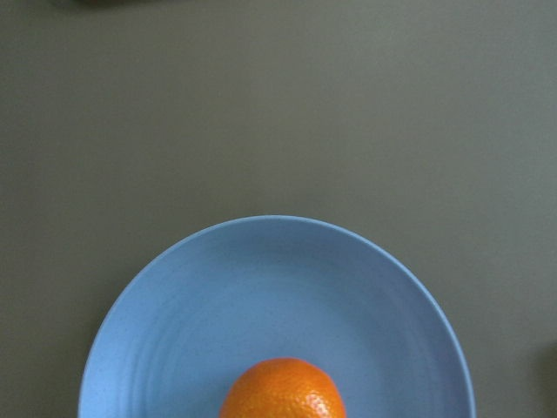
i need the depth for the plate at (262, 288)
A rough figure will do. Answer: about 0.27 m
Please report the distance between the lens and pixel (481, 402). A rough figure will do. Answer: about 0.25 m
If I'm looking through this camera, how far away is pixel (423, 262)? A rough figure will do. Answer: about 0.27 m
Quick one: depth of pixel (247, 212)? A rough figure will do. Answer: about 0.28 m
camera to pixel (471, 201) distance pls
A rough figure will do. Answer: about 0.27 m
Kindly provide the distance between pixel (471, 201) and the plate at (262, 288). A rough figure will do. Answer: about 0.15 m
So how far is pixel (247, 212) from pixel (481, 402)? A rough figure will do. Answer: about 0.19 m
